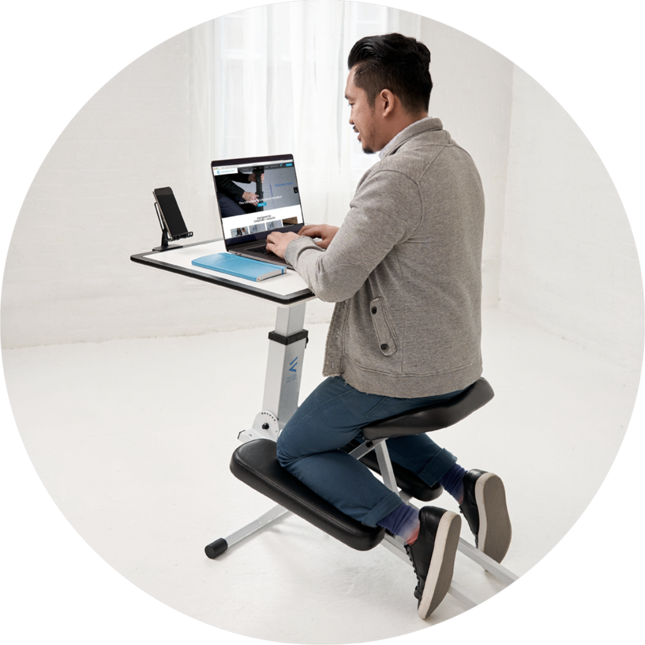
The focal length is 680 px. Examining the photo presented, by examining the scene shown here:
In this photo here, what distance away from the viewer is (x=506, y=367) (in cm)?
337

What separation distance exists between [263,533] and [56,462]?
34.9 inches

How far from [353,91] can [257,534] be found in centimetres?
132

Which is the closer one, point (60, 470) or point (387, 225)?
point (387, 225)

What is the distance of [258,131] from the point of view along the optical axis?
3.55 metres

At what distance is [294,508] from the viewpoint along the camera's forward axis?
1699mm

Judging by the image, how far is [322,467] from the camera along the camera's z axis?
5.55 feet

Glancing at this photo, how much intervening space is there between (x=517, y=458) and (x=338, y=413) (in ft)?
3.87

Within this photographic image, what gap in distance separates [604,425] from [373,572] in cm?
137

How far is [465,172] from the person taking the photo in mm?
1501

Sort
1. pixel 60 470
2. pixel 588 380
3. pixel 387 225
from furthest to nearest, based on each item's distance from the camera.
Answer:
pixel 588 380
pixel 60 470
pixel 387 225

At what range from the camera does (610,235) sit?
3426 mm

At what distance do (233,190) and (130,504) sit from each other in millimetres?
1094

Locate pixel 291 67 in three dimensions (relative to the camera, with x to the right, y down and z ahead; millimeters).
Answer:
(-162, -1327, 3527)

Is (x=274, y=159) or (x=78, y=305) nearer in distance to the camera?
(x=274, y=159)

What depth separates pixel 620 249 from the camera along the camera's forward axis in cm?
338

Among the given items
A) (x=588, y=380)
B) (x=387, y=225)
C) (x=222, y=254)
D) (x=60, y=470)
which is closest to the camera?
(x=387, y=225)

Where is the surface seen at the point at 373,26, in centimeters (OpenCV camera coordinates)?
(27, -158, 361)

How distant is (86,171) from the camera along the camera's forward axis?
344 cm

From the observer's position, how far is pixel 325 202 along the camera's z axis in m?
3.75

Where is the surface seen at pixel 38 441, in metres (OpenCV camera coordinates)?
(-1.10, 0.46, 2.62)

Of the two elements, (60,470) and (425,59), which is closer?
(425,59)

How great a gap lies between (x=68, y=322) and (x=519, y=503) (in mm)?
2496
